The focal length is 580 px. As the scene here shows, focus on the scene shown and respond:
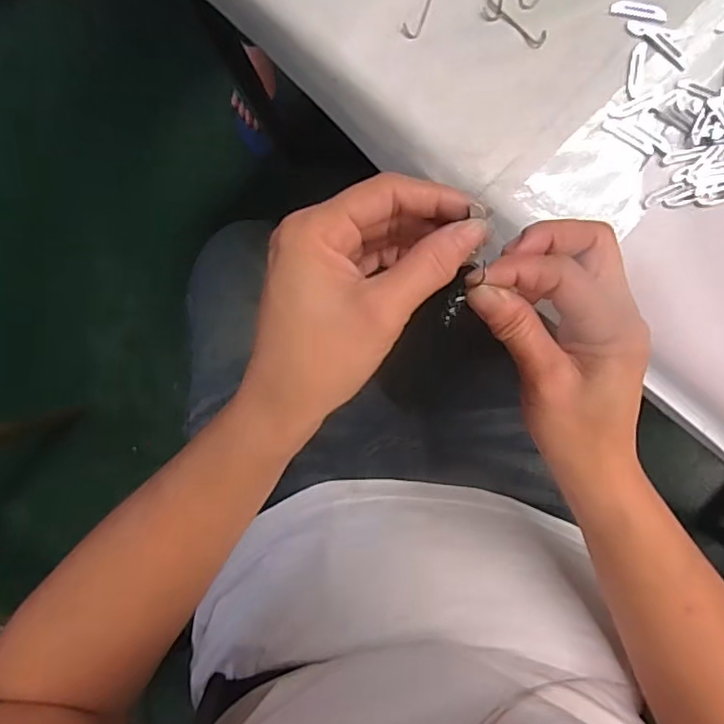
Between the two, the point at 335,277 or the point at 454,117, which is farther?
the point at 454,117

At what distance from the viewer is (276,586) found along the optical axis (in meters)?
0.366

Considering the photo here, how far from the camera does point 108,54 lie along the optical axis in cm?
112.2

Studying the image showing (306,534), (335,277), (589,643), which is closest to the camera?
(335,277)

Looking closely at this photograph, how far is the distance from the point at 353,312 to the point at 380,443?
208 millimetres

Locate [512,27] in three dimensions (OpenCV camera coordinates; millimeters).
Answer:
(95, -209, 350)

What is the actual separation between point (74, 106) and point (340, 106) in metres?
1.051

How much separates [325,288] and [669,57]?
0.288m

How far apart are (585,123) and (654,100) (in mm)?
43

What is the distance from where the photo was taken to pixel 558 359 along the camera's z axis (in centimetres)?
25.1

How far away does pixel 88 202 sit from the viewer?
47.30 inches

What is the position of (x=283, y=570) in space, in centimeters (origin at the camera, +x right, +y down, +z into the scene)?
(-4.7, 12.7, 36.6)

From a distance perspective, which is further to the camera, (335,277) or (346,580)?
(346,580)

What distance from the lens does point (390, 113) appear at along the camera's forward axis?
35.5 centimetres

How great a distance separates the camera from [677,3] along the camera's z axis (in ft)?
1.130

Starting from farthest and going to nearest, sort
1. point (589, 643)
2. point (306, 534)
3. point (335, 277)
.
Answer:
point (306, 534) > point (589, 643) > point (335, 277)

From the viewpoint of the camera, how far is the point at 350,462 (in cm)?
40.2

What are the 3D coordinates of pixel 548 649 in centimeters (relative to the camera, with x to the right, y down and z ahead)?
(10.0, 15.1, 31.2)

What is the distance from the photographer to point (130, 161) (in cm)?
119.6

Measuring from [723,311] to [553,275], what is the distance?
0.589ft

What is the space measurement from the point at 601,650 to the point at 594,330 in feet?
0.625

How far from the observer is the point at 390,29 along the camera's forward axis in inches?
13.89
